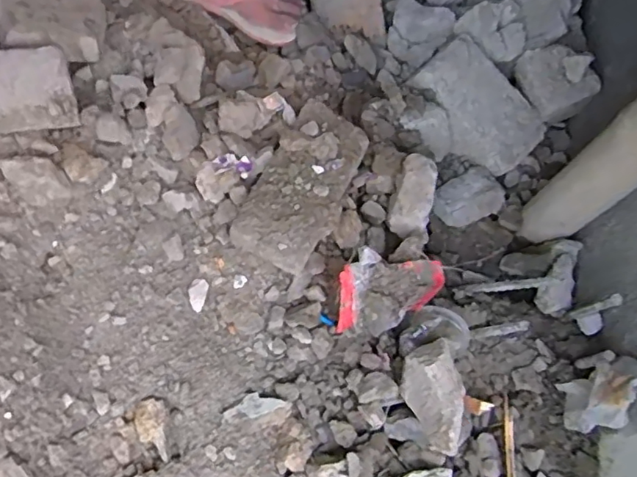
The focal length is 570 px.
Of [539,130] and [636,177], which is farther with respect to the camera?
[539,130]

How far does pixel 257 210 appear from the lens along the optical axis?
672mm

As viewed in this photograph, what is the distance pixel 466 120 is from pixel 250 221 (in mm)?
366

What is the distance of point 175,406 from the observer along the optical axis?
25.15 inches

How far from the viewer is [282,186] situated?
693 mm

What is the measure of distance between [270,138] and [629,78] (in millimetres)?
540

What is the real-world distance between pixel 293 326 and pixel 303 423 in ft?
0.375

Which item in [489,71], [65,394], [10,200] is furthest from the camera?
[489,71]

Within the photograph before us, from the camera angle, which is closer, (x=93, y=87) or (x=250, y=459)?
(x=250, y=459)

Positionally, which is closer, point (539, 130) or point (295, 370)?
point (295, 370)

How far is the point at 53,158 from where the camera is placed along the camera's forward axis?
704mm

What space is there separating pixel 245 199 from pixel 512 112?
420 millimetres

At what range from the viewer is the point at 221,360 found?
67.3 centimetres

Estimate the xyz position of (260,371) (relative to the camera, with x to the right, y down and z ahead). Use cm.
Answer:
(-7.0, 16.1, 69.0)

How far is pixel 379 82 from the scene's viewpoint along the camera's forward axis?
89.3cm

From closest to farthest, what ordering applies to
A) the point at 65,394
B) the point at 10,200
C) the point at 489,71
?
the point at 65,394 < the point at 10,200 < the point at 489,71

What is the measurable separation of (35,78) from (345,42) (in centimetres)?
44.2

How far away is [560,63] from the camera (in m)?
0.836

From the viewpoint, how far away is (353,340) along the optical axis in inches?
27.43

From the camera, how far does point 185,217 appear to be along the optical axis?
730mm

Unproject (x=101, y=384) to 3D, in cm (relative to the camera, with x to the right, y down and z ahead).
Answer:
(-25.0, 16.8, 64.7)

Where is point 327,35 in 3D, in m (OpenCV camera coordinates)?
(0.013, -0.310, 0.876)

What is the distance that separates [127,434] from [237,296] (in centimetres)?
20.0
